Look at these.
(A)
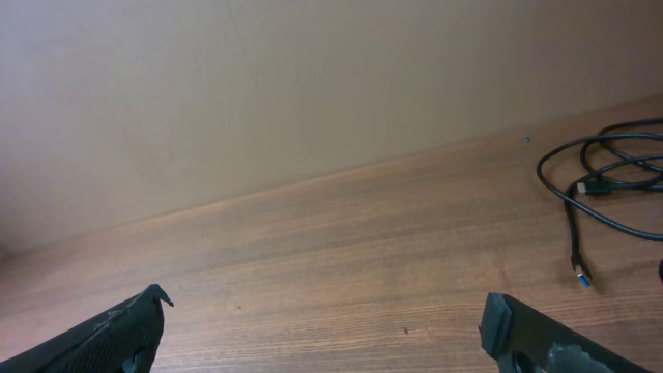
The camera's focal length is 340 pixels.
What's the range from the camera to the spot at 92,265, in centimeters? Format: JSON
{"result_cm": 63.3}
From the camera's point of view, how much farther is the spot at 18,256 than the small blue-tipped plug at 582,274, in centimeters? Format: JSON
{"result_cm": 54.8}
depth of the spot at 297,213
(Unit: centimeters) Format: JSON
{"result_cm": 55.4}
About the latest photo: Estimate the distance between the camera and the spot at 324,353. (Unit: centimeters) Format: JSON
{"result_cm": 30.2}
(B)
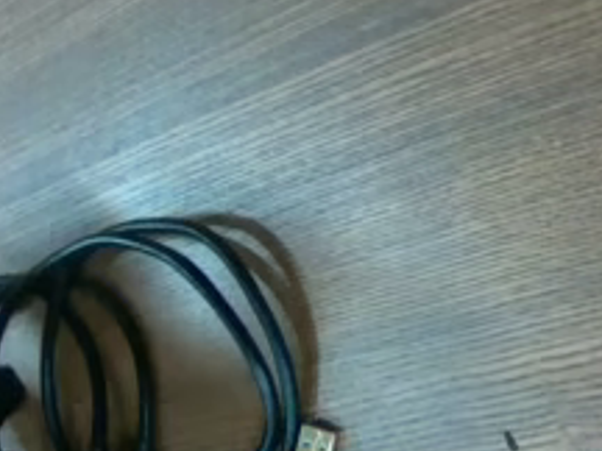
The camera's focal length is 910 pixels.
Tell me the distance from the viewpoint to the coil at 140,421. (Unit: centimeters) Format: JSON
{"result_cm": 35.8}
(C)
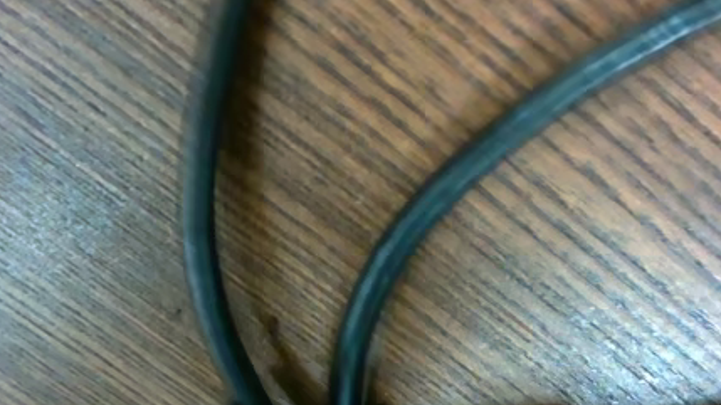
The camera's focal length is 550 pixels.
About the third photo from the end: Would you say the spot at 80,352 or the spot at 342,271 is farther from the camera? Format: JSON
{"result": "spot at 342,271"}
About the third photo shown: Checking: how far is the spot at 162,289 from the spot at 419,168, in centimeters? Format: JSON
{"result_cm": 4.7}
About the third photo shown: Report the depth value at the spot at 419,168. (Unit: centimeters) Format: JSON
{"result_cm": 8.2}
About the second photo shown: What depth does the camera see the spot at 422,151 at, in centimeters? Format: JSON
{"result_cm": 29.5}
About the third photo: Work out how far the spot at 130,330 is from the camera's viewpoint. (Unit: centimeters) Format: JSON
{"result_cm": 9.2}
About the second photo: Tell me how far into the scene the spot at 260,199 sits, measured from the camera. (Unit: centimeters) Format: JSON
{"result_cm": 33.1}
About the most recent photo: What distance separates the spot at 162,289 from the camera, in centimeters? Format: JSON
{"result_cm": 8.9}
